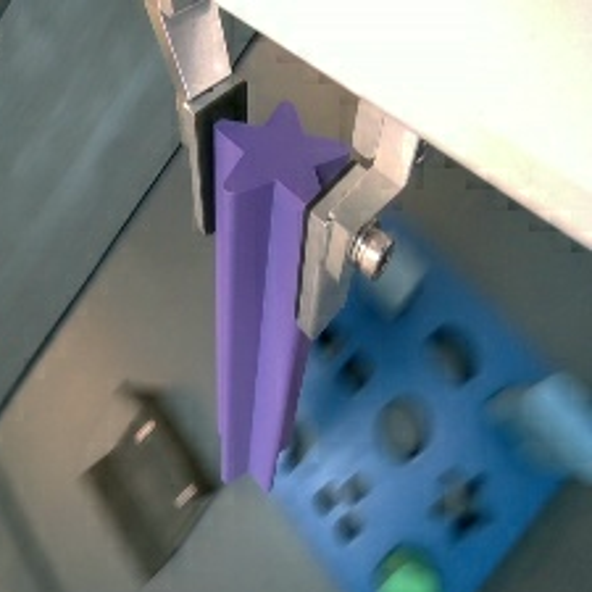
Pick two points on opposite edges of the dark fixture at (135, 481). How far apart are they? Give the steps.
Actual span ≈ 11.3 cm
Opposite edges: (103, 501), (190, 447)
Span in pixels = √((190 − 103)² + (501 − 447)²) = 102 px
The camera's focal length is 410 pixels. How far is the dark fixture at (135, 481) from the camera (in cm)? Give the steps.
Distance from the camera = focal length × actual span / span in pixels = 410 × 11.3 / 102 = 45.4 cm
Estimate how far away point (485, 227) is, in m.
0.414
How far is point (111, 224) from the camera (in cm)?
52.6
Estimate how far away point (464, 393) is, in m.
0.357
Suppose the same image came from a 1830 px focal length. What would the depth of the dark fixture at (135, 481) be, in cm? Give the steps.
Distance from the camera = focal length × actual span / span in pixels = 1830 × 11.3 / 102 = 202.7 cm
